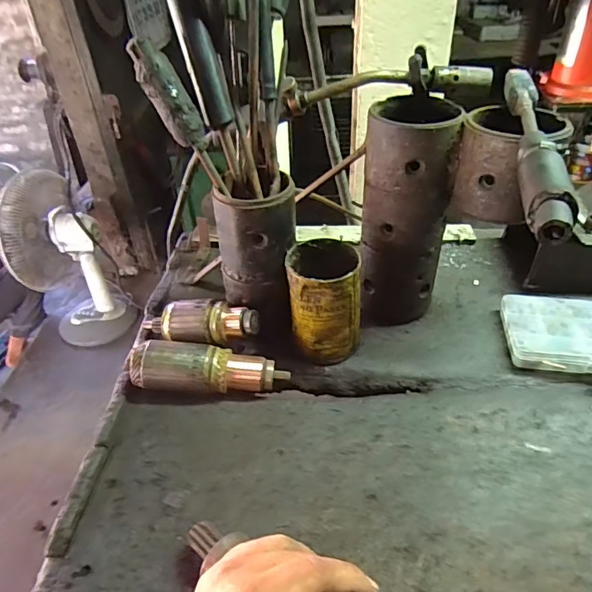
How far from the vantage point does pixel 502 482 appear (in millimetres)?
419

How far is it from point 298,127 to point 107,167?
1.195 m

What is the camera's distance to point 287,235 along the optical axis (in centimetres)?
47.1

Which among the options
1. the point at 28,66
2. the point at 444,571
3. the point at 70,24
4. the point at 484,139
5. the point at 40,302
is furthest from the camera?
the point at 28,66

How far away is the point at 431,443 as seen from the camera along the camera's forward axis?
1.476 ft

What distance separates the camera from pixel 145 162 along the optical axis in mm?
1854

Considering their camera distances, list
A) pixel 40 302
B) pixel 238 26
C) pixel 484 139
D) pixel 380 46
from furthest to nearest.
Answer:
pixel 40 302, pixel 380 46, pixel 238 26, pixel 484 139

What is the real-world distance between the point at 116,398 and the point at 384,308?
30.2cm

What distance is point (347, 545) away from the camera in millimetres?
385

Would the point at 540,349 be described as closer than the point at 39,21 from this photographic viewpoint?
Yes

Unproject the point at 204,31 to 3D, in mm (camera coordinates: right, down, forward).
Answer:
(-80, -232, 421)

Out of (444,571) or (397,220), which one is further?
(397,220)

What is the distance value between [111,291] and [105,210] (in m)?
0.375

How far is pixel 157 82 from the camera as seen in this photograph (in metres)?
0.407

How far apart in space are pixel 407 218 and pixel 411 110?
108 millimetres

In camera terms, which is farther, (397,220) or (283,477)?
(397,220)

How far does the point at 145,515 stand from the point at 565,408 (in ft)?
1.303

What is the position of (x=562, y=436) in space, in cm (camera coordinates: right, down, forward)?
(24.5, 12.9, 44.1)

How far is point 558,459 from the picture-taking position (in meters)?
0.427

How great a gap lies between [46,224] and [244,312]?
143.5cm

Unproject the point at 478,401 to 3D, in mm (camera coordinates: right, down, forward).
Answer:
(182, 105, 479)

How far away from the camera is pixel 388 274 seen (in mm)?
521

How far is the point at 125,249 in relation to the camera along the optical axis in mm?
2145
